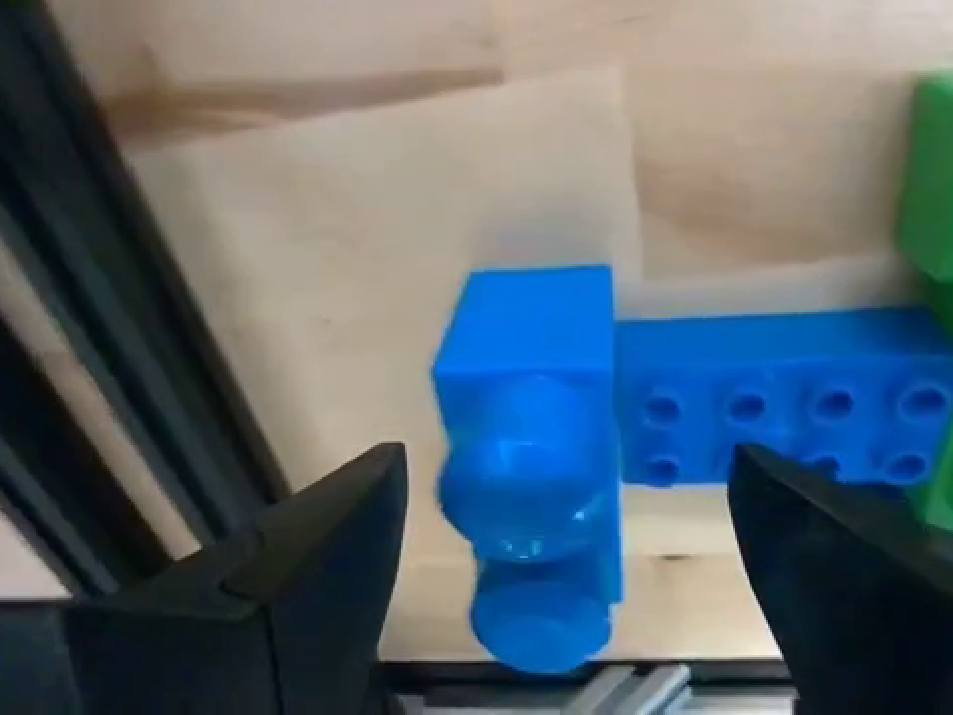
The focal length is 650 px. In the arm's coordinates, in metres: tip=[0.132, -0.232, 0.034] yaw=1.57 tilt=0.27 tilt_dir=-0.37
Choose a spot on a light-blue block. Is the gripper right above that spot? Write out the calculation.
Light-blue block: pixel (523, 366)
Spot straight below the gripper: (575, 475)
Offset right in the picture: about -0.009 m
Offset up in the picture: about 0.018 m
Picture right, in the arm's axes = (cos(yaw), sin(yaw)) = (cos(1.57), sin(1.57)) = (0.001, 1.000)
Picture up, in the arm's axes = (-sin(yaw), cos(yaw)) = (-1.000, 0.001)
Move = offset right * picture right + offset up * picture up = -0.009 * (0.001, 1.000) + 0.018 * (-1.000, 0.001) = (-0.018, -0.009) m
New position = tip + move = (0.132, -0.232) + (-0.018, -0.009) = (0.114, -0.241) m
Length of the move = sqrt((-0.018)^2 + (-0.009)^2) = 0.02012 m
Lined up (within 0.02 m)? 0.02012 >= 0.02, so no
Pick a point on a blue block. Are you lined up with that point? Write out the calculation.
Blue block: pixel (826, 386)
Spot straight below the gripper: (575, 475)
Offset right in the picture: about 0.046 m
Offset up in the picture: about 0.005 m
Picture right, in the arm's axes = (cos(yaw), sin(yaw)) = (cos(1.57), sin(1.57)) = (0.001, 1.000)
Picture up, in the arm's axes = (-sin(yaw), cos(yaw)) = (-1.000, 0.001)
Move = offset right * picture right + offset up * picture up = 0.046 * (0.001, 1.000) + 0.005 * (-1.000, 0.001) = (-0.005, 0.046) m
New position = tip + move = (0.132, -0.232) + (-0.005, 0.046) = (0.127, -0.186) m
Length of the move = sqrt((-0.005)^2 + 0.046^2) = 0.046 m
Lined up (within 0.02 m)? 0.046 >= 0.02, so no
